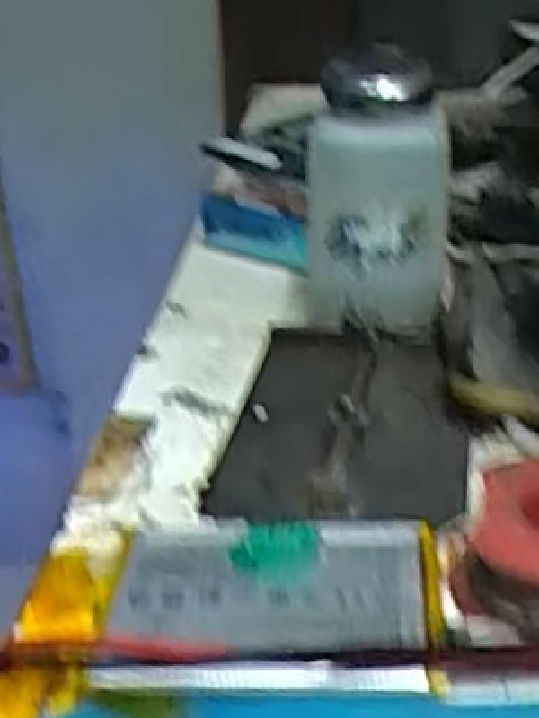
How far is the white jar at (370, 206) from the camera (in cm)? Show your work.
Edges: (377, 43), (377, 330)
Physical span ≈ 10.8 cm
Span in pixels = 330 - 43 = 287 px
Focal length ≈ 1080 px
Depth = focal length · physical span / span in pixels = 1080 · 10.8 / 287 = 40.6 cm
